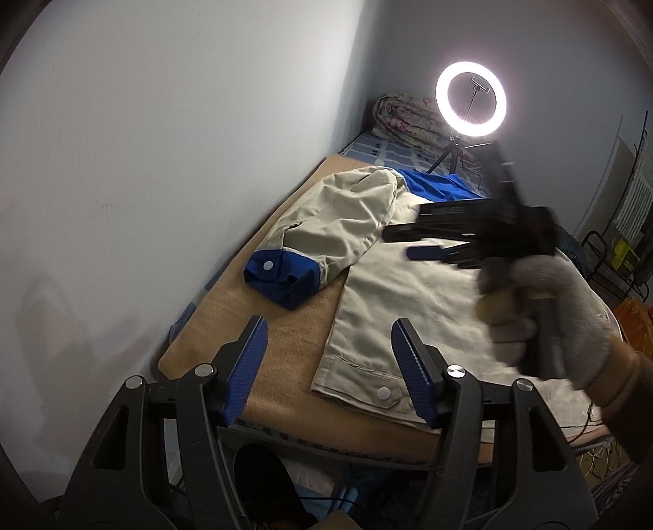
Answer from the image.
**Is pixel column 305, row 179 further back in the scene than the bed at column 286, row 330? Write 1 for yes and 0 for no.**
1

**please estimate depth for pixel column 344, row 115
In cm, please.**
79 cm.

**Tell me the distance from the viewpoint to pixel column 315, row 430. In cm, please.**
20 cm.

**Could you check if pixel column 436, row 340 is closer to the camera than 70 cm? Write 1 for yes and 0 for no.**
1

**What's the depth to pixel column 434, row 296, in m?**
0.35 m.

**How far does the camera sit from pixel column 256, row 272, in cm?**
31 cm.

